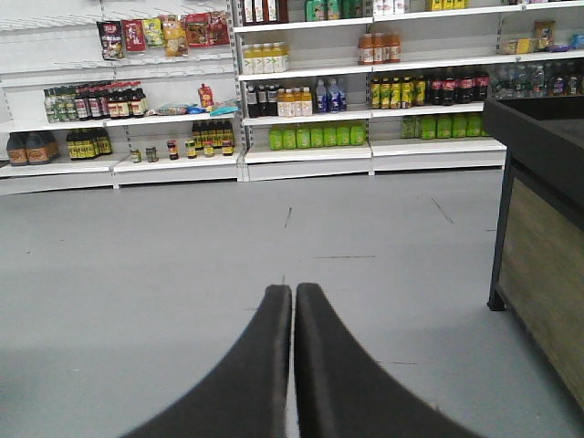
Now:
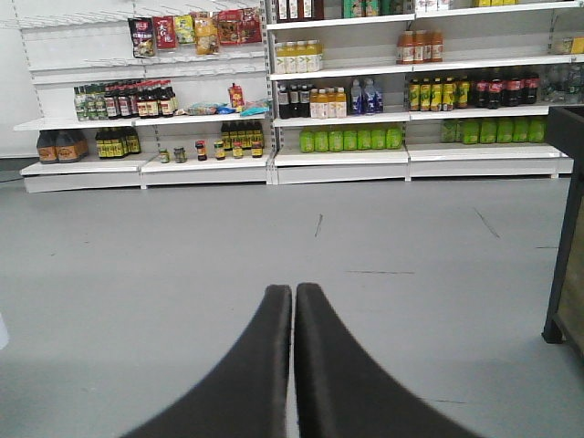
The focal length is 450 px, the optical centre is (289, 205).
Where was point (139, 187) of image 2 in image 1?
[111, 187]
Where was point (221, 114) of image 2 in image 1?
[191, 114]
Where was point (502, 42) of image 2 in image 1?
[454, 43]
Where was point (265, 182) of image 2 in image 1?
[236, 179]
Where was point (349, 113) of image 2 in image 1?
[314, 112]
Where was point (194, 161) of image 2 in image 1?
[166, 161]
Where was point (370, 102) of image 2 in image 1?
[335, 101]
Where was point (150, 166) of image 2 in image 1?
[121, 166]
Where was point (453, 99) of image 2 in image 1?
[410, 97]
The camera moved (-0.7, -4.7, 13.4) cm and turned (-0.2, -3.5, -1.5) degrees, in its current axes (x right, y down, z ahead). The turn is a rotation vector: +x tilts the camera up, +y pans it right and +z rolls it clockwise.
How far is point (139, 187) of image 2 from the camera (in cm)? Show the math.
In image 1: (111, 187)
Lens distortion: small
Without the rotation = (111, 187) rotated by (0.2, 3.5, 1.5) degrees = (143, 182)
Parallax in y = 182 - 187 = -5 px, too small to triangulate
Estimated depth: about 325.1 cm
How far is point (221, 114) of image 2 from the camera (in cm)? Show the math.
In image 1: (191, 114)
Lens distortion: small
Without the rotation = (191, 114) rotated by (0.2, 3.5, 1.5) degrees = (222, 111)
Parallax in y = 111 - 114 = -3 px, too small to triangulate
Estimated depth: about 307.1 cm
